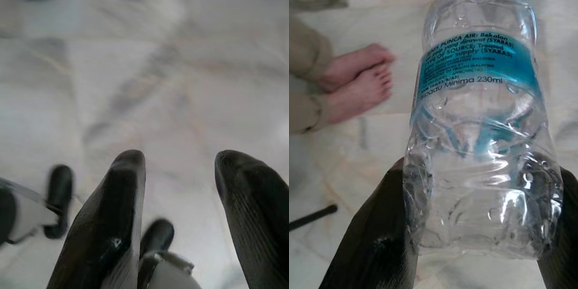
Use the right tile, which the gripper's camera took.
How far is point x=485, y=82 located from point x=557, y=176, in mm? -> approximately 36 millimeters
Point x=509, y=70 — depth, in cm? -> approximately 7.8 centimeters
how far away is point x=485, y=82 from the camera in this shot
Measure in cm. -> approximately 7.7 centimeters
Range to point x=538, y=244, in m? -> approximately 0.062 meters
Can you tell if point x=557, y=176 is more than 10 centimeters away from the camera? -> no
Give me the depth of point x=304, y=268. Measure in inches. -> approximately 34.0 inches
